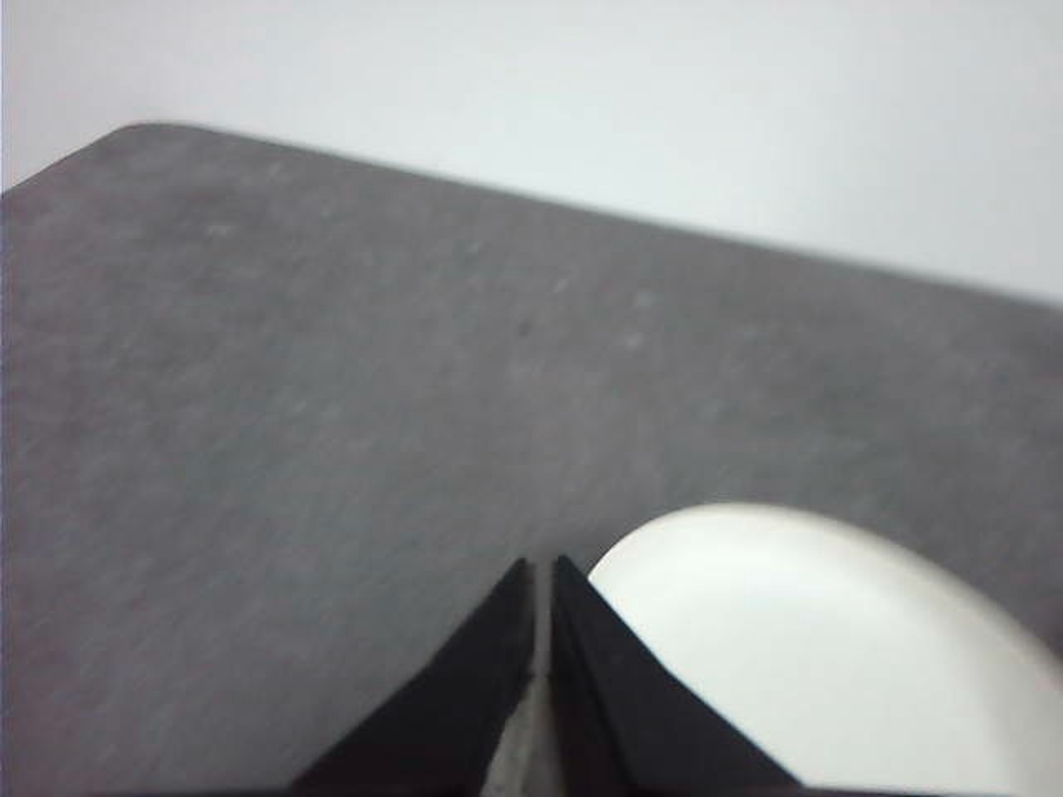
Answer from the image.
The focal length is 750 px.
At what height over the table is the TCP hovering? Roughly 13.1 cm
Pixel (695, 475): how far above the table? Roughly 0.0 cm
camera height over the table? Roughly 21.8 cm
